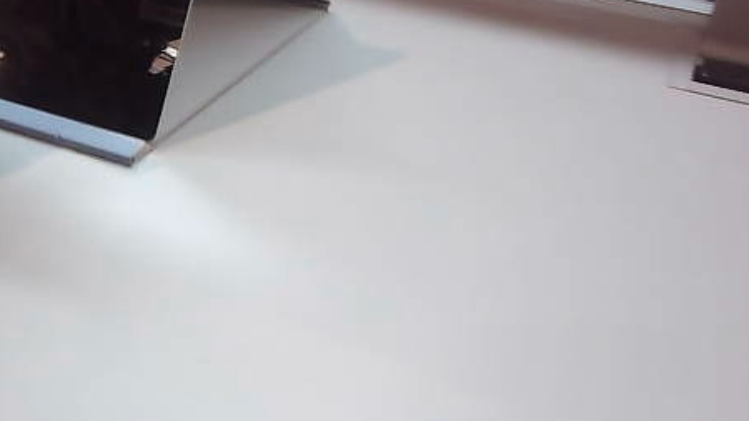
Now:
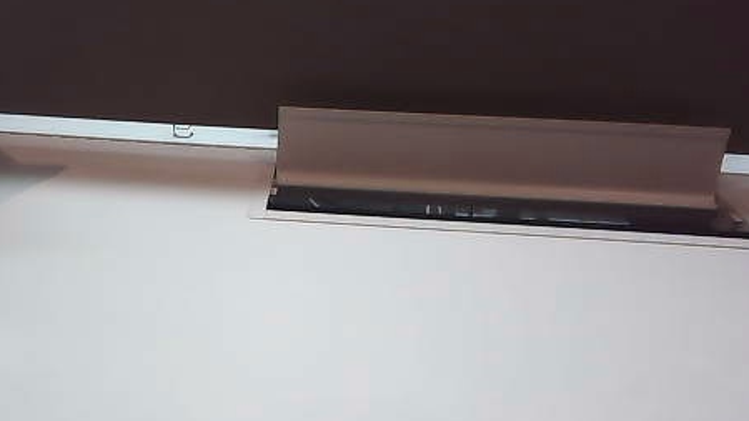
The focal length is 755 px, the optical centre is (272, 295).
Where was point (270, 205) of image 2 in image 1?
[696, 77]
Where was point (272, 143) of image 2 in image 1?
[703, 7]
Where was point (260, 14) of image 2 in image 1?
out of view
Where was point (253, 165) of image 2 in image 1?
[676, 28]
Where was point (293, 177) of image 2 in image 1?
[725, 50]
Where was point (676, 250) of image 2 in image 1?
out of view
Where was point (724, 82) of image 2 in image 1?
out of view
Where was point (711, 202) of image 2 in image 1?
out of view
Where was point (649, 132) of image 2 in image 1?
out of view
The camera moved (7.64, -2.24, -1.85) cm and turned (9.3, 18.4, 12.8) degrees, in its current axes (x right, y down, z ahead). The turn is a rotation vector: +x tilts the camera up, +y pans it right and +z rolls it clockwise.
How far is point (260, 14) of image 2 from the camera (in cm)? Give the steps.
In image 1: out of view, so can't triangulate
Estimated depth: about 62.4 cm
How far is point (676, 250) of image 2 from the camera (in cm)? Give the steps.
In image 1: out of view, so can't triangulate
Estimated depth: about 54.1 cm
